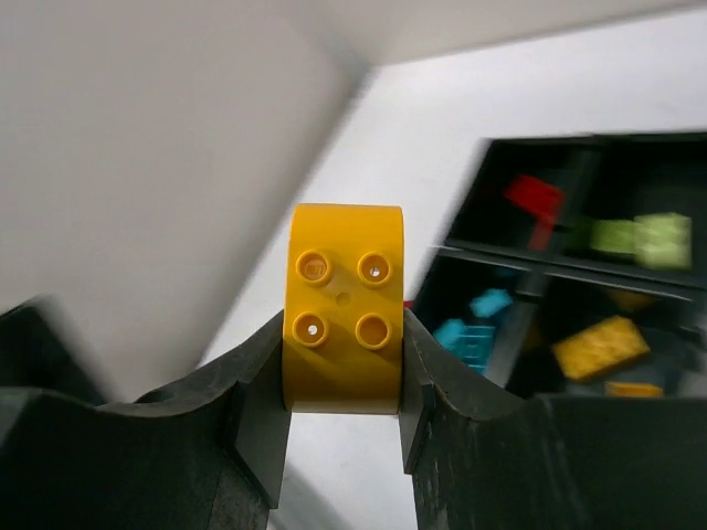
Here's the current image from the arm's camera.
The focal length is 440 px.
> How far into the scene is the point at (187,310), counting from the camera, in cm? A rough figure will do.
Around 82 centimetres.
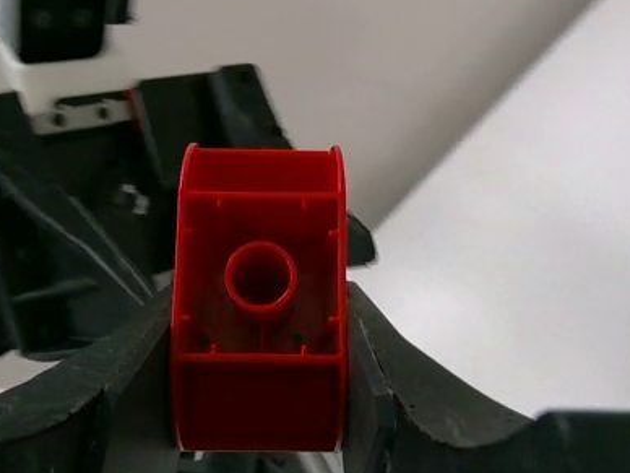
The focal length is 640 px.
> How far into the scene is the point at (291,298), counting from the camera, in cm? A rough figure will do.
Around 12 centimetres.
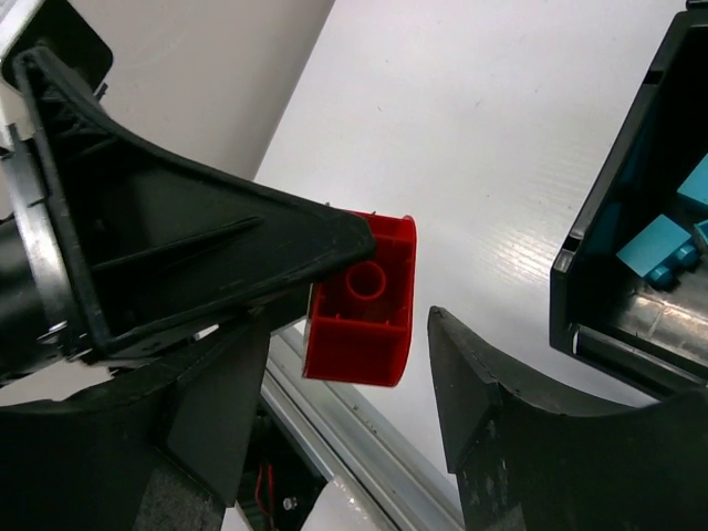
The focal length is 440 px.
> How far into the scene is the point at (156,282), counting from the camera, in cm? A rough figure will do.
Around 13 centimetres.
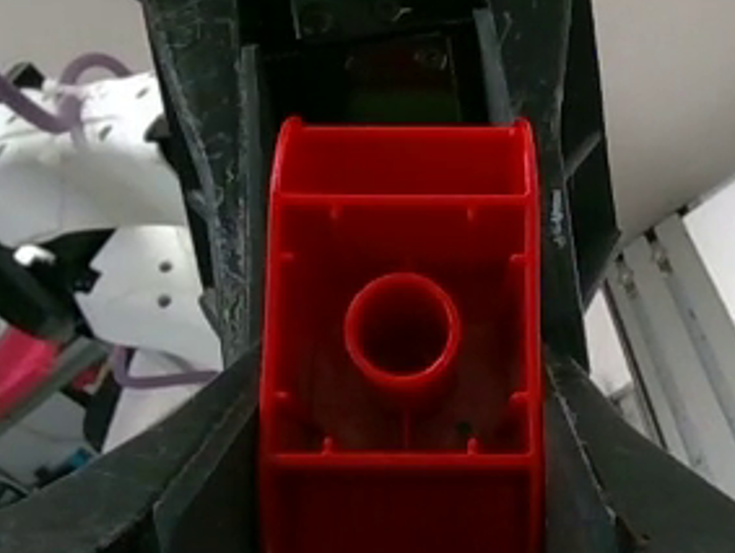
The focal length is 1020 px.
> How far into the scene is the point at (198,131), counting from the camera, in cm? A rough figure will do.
Around 19 centimetres.
